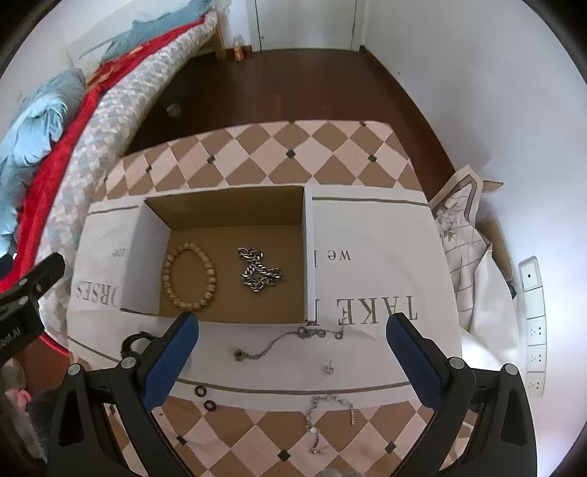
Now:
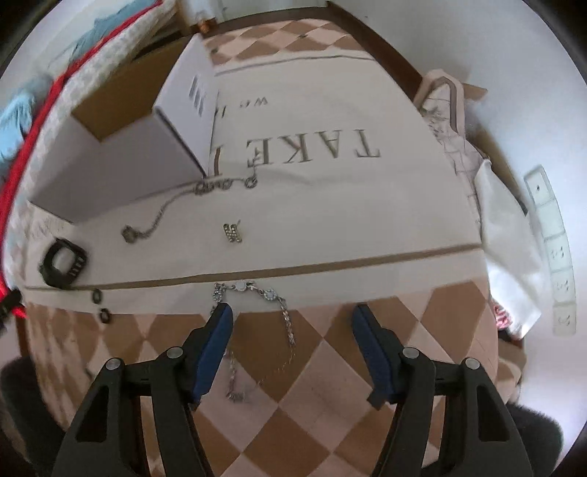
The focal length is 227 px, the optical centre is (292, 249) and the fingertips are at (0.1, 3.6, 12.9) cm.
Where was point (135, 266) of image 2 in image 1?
[247, 379]
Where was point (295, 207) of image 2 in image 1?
[365, 354]
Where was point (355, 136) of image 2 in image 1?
[406, 302]
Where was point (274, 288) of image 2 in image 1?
[348, 399]
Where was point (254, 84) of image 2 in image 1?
[337, 228]
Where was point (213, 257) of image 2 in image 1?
[312, 381]
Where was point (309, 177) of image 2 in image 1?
[375, 336]
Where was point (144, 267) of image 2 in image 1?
[256, 380]
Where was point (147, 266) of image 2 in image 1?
[259, 380]
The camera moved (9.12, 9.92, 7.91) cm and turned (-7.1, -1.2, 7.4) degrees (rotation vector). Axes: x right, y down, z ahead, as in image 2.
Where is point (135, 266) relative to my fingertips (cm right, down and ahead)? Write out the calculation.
In image 1: (247, 379)
Lens distortion: too large to triangulate
Depth ≈ 14.1 cm
Right of the camera ≈ -11.8 cm
Down from the camera ≈ 1.3 cm
Offset = (right, down, depth) − fingertips = (-11.8, 1.3, 14.1) − (0.1, 3.6, 12.9) = (-11.9, -2.3, 1.2) cm
Would closing now pinch that exact spot? no
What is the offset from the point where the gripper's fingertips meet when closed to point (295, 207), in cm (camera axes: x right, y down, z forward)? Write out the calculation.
In image 1: (365, 354)
Lens distortion: too large to triangulate
Depth ≈ 14.1 cm
Right of the camera = (x − centre x) × depth / focal length = (295 − 292) × 14.1 / 227 = 0.2 cm
Down from the camera = (y − centre y) × depth / focal length = (207 − 249) × 14.1 / 227 = -2.6 cm
Offset = (right, down, depth) − fingertips = (0.2, -2.6, 14.1) − (0.1, 3.6, 12.9) = (0.1, -6.2, 1.2) cm
Would closing now pinch that exact spot? no
